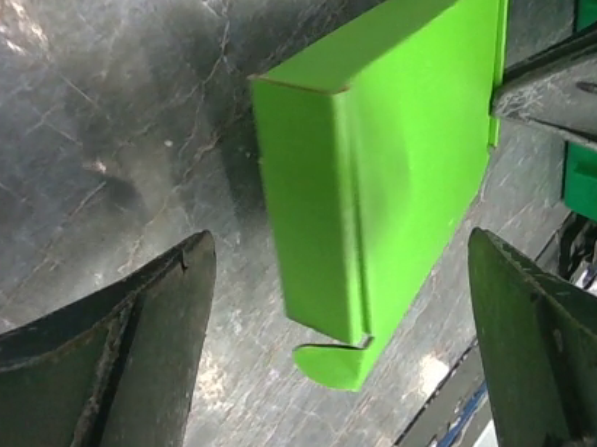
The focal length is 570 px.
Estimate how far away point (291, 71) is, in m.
0.13
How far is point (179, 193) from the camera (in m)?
0.16
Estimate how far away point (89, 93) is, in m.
0.13
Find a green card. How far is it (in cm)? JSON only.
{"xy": [378, 129], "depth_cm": 14.5}
